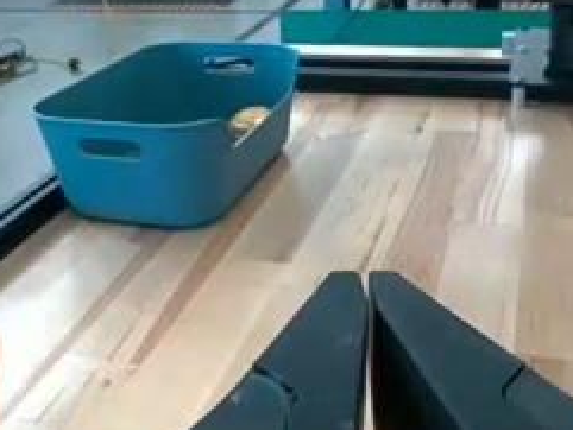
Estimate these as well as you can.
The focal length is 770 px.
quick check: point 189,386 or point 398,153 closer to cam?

point 189,386

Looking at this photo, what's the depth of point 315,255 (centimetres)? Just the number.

48.6

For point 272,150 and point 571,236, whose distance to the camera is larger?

point 272,150

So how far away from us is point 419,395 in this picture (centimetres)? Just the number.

7.6

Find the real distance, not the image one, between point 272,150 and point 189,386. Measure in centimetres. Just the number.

25.7

